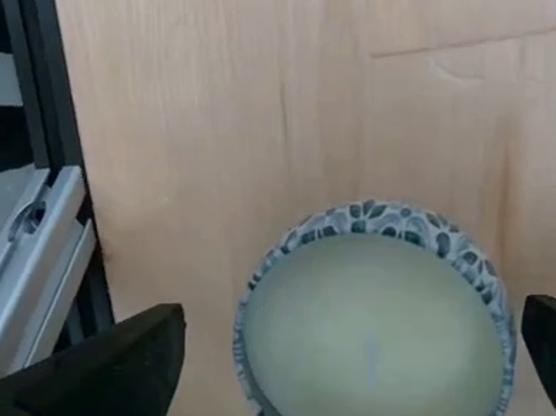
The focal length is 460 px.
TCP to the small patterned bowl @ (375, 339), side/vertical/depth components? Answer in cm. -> 0.4 centimetres to the right / 0.2 centimetres down / 0.8 centimetres back
